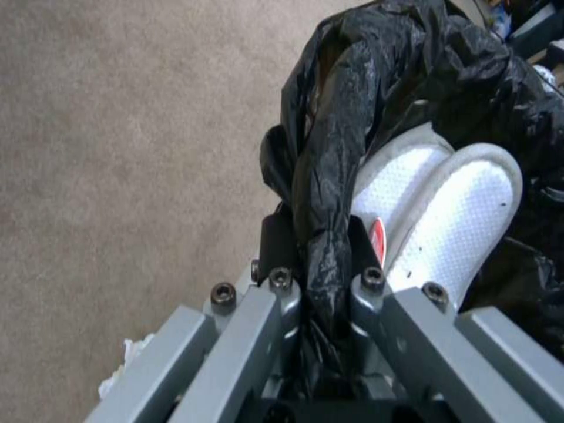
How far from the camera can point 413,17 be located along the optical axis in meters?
0.143

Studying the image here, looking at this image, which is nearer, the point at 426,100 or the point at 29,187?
the point at 426,100

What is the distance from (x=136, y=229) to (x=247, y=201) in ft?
0.719

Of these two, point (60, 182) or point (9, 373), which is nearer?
point (9, 373)

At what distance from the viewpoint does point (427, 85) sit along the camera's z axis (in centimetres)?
16.6

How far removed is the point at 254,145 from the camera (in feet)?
2.147

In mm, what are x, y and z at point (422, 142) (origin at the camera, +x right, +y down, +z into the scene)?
(92, -34, 188)

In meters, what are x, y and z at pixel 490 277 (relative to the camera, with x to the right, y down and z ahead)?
(0.167, 0.040, 0.228)

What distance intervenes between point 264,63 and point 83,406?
0.660 metres

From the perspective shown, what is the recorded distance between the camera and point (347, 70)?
0.366 ft

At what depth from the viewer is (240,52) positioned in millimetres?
719

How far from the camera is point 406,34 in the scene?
13.9 centimetres

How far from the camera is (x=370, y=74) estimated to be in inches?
4.58

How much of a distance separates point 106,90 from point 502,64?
21.89 inches

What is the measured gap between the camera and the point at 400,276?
20.0 cm

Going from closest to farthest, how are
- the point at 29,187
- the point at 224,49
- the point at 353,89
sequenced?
the point at 353,89, the point at 29,187, the point at 224,49

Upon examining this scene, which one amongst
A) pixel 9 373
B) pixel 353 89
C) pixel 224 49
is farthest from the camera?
pixel 224 49

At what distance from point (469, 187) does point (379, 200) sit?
0.057 meters

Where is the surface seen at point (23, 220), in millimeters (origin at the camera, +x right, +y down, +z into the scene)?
(-350, 10, 382)

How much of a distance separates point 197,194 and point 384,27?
1.515ft

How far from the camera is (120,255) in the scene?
1.431ft

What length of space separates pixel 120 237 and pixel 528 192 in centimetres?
49.4

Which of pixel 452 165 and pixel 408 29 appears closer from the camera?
pixel 408 29
